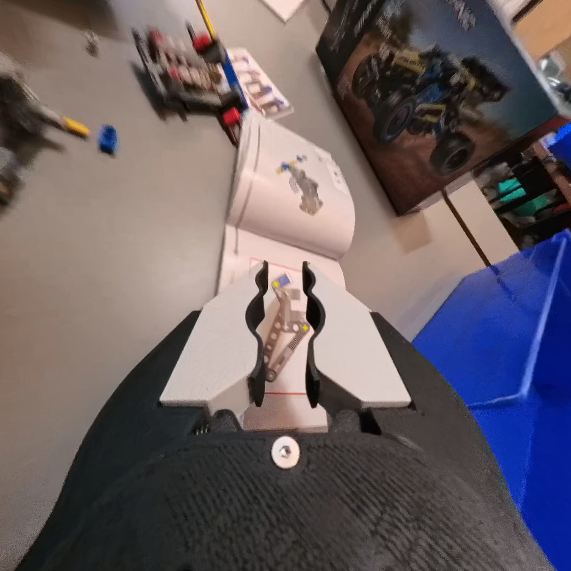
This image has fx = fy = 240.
From the camera's point of view, which is nearer: the yellow axle at [74, 126] or the chassis at [188, 77]?
yellow axle
From the camera's point of view, which is nearer: the open instruction booklet at [293, 191] or the blue bin at [506, 355]?
blue bin
From the camera's point of view, which is nearer: the point at [1, 530] or the point at [37, 279]?
point at [1, 530]
From the camera's point of view, which is nearer: the point at [130, 383] or the point at [496, 240]?
point at [130, 383]
From the camera's point of view, which is nearer: the point at [11, 156] or the point at [158, 180]?
point at [11, 156]
Work out how far the blue bin at [506, 355] is from the chassis at [188, 77]. (Unit: cm) Leave out the unit.
27.2
Not the pixel distance, the real one: how far is the yellow axle at [74, 126] from the point at [37, 279]? (Unit: cm) Leave out the unit.
9.5
